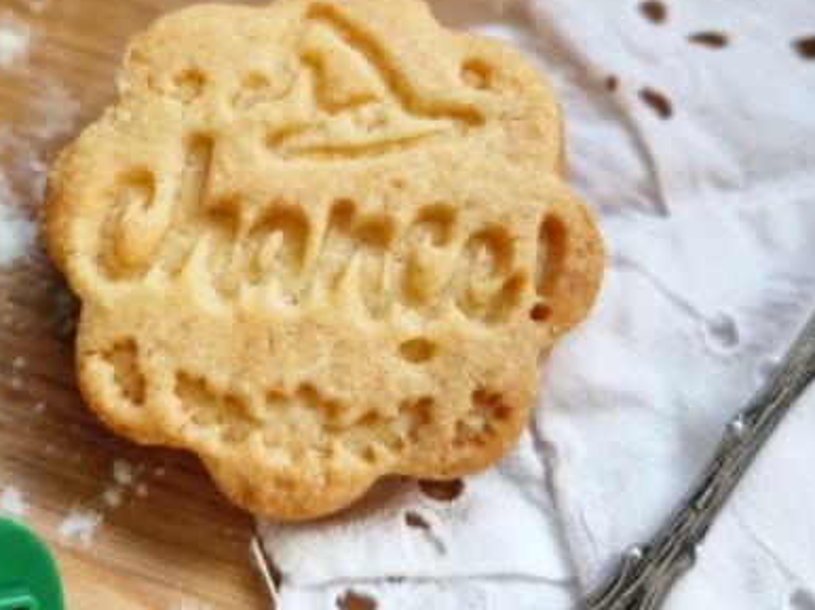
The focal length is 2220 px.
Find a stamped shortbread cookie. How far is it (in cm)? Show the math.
Position in the image: (319, 245)
Edges: (79, 292), (573, 195)
Size in pixels = √((573 − 79)² + (292 − 195)²) = 503 px
True size ≈ 5.9 cm
Distance = focal length × true size / size in pixels = 2220 × 5.9 / 503 = 26.0 cm
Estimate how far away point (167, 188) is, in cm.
26.1
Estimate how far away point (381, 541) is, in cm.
25.6
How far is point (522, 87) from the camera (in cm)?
26.7
